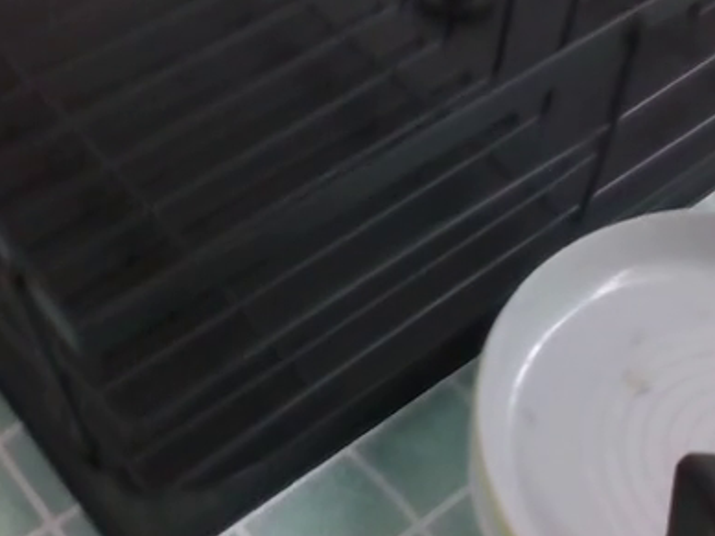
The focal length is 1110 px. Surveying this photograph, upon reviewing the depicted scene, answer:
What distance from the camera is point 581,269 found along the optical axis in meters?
0.376

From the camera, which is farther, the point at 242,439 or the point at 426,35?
the point at 426,35

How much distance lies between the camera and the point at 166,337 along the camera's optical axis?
1.301ft

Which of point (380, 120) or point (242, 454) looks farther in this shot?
point (380, 120)

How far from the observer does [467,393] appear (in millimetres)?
388

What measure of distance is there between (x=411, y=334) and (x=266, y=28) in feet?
0.597

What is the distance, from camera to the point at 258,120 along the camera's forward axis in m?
0.466

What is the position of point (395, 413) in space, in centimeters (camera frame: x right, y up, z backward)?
(1.3, -5.0, -38.3)

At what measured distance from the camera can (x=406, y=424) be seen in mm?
380

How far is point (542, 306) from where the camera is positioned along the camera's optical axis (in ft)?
1.209

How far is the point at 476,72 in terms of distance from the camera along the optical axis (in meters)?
0.478

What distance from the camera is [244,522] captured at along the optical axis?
359mm

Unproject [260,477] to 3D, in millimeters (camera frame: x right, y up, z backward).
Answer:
(-31, -67, -355)

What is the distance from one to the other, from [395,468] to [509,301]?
0.220ft

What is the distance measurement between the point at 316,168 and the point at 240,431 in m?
0.130

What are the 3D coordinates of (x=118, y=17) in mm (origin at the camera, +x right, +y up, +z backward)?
(-109, 114, -512)

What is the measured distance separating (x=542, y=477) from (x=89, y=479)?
141 millimetres

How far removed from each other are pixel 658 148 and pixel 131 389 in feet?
0.733

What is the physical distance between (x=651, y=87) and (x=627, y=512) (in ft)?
0.668

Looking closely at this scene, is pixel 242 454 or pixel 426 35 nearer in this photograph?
pixel 242 454

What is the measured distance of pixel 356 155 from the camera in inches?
17.73
